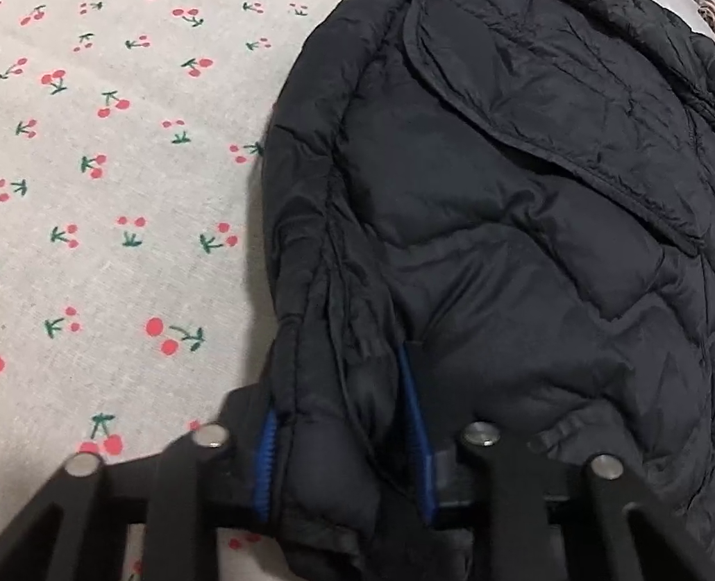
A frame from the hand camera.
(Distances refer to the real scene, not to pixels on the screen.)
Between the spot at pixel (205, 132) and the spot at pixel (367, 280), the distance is 83 mm.
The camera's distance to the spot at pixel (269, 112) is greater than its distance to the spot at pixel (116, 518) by 91 mm.
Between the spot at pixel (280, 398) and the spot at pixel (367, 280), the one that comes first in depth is the spot at pixel (280, 398).
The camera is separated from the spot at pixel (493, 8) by 215 mm.
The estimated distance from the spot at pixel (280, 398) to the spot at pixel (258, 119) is 110 mm.
